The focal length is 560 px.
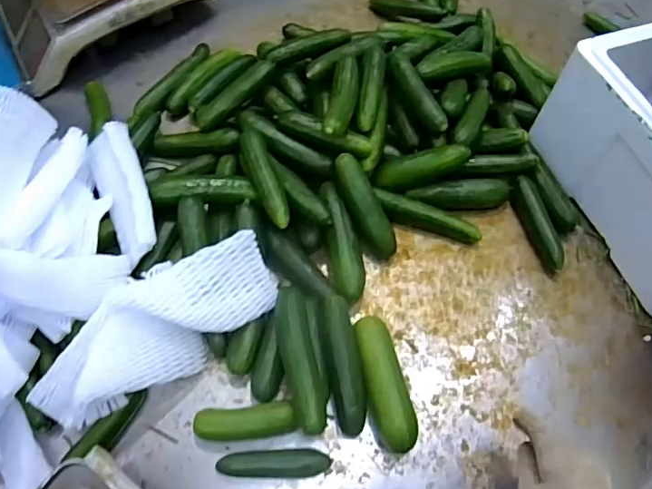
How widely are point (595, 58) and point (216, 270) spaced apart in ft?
1.537

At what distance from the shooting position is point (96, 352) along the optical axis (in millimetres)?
494

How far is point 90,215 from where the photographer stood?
0.570 m

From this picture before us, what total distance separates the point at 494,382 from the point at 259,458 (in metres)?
0.264

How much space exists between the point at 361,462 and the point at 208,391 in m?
0.174

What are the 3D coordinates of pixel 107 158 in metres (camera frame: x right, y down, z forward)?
(-0.246, -0.103, 0.592)

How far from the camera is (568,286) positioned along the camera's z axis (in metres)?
0.632

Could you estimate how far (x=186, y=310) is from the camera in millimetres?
521

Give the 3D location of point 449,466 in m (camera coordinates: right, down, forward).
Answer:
(0.128, 0.224, 0.526)

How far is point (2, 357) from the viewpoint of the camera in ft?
1.391

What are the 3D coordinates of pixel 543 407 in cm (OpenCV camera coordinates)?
(24.2, 17.4, 56.0)

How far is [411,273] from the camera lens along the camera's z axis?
62.2cm

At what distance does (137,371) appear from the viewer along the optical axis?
1.689 ft

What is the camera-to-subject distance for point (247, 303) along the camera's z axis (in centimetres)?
54.9

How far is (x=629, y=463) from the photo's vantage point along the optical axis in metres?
0.539
